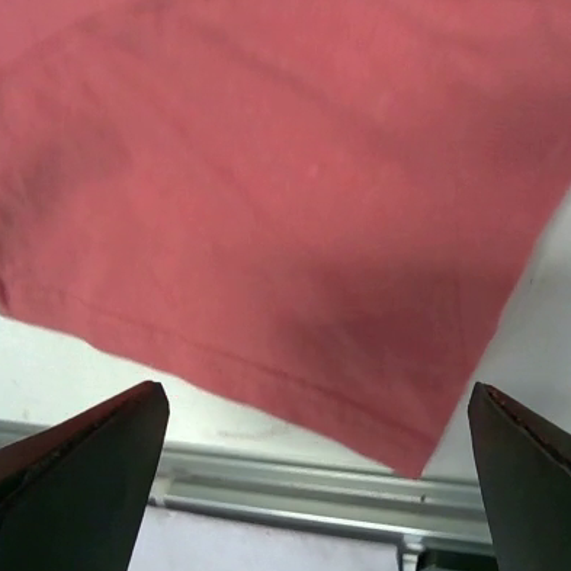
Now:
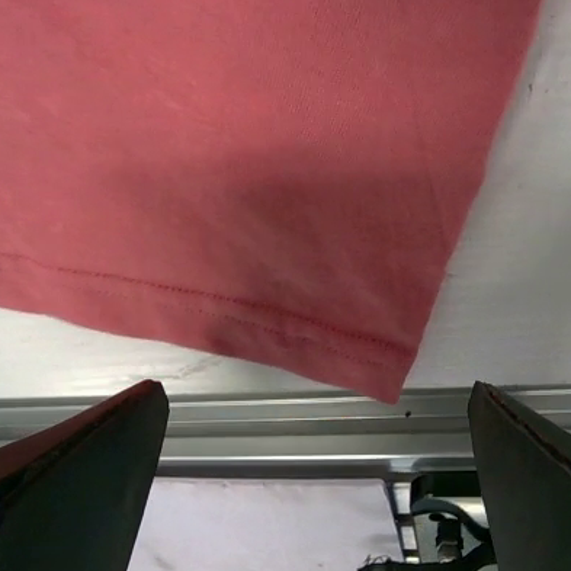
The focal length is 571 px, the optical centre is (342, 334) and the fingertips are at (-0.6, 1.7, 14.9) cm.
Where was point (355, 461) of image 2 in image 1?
[375, 530]
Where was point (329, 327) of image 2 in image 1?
[375, 414]
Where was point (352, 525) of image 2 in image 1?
out of view
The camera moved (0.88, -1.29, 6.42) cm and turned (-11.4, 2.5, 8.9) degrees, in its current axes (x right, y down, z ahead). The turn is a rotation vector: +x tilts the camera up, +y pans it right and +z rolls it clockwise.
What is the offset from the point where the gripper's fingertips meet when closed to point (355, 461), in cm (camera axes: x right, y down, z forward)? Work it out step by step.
In image 1: (375, 530)
Lens distortion: small
Without the rotation = (375, 530) rotated by (11.4, -2.5, -8.9) degrees = (369, 405)
Disparity in y = 405 - 461 = -56 px
Pixels from centre = 405 - 334 = 71 px
Depth = (focal length * move down - pixels from centre * move ahead) / disparity = (571 * (-1.29) - 71 * 6.42) / (-56) = (-736.59 - 455.82) / (-56) = -1192.41 / (-56) = 21.3 cm
Right of the camera = (x - centre x) * depth / focal length = (355 - 342) * 21.3 / 571 = 0.5 cm
Down from the camera = (y - centre y) * depth / focal length = (461 - 334) * 21.3 / 571 = 4.7 cm
From the fingertips = (right, down, depth) - fingertips = (0.5, 4.7, 21.3) - (-0.6, 1.7, 14.9) = (1.1, 3.0, 6.4) cm
Between the fingers? no
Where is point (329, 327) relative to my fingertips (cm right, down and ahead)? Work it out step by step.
In image 1: (375, 414)
Lens distortion: small
Without the rotation = (375, 414) rotated by (11.4, -2.5, -8.9) degrees = (353, 296)
Disparity in y = 296 - 327 = -31 px
Pixels from centre = 296 - 334 = -38 px
Depth = (focal length * move down - pixels from centre * move ahead) / disparity = (571 * (-1.29) - (-38) * 6.42) / (-31) = (-736.59 - (-243.96)) / (-31) = -492.63 / (-31) = 15.9 cm
Right of the camera = (x - centre x) * depth / focal length = (329 - 342) * 15.9 / 571 = -0.4 cm
Down from the camera = (y - centre y) * depth / focal length = (327 - 334) * 15.9 / 571 = -0.2 cm
From the fingertips = (right, down, depth) - fingertips = (-0.4, -0.2, 15.9) - (-0.6, 1.7, 14.9) = (0.2, -1.9, 1.0) cm
Between the fingers? no
